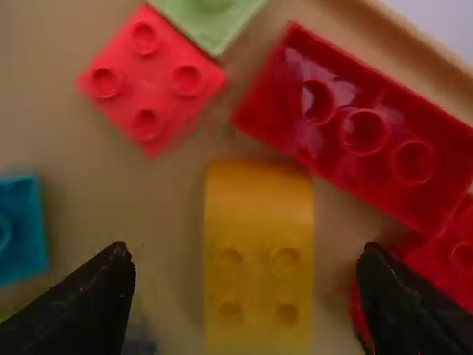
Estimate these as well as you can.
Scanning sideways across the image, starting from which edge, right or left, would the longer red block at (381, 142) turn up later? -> Left.
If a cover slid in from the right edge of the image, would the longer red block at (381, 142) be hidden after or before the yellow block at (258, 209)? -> Before.
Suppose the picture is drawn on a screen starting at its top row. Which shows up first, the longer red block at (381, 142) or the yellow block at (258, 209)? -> The longer red block.
